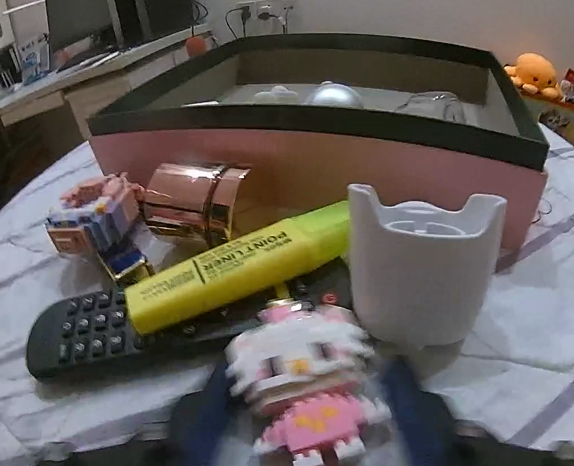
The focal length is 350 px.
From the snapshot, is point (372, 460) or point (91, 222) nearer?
point (372, 460)

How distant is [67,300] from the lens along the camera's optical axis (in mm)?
141

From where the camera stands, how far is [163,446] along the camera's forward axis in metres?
0.07

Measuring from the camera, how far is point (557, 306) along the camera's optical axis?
4.64 inches

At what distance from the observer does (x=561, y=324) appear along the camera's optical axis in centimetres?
11.1

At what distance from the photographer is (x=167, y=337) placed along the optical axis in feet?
0.40

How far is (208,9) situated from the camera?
1192 mm

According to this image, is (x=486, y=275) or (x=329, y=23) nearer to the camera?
(x=486, y=275)

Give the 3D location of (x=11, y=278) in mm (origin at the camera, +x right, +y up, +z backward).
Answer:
(-183, -23, -178)

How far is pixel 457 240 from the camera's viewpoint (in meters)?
0.10

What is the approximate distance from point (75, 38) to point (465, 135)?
1.76 meters

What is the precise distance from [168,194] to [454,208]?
0.435 feet

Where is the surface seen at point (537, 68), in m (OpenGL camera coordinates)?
(0.741, 0.536, -0.778)

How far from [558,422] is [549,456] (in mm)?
44

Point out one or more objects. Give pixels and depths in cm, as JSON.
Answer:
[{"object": "white cat-eared plastic cup", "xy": [421, 268], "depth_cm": 10.0}, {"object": "yellow highlighter pen", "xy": [235, 268], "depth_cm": 12.7}, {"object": "black remote control", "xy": [88, 336], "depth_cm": 12.3}, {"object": "round table", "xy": [572, 342], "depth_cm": 10.3}]

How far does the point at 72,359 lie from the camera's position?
11.5cm

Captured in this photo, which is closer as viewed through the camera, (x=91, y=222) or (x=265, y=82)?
(x=91, y=222)

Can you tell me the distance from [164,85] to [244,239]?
215 mm
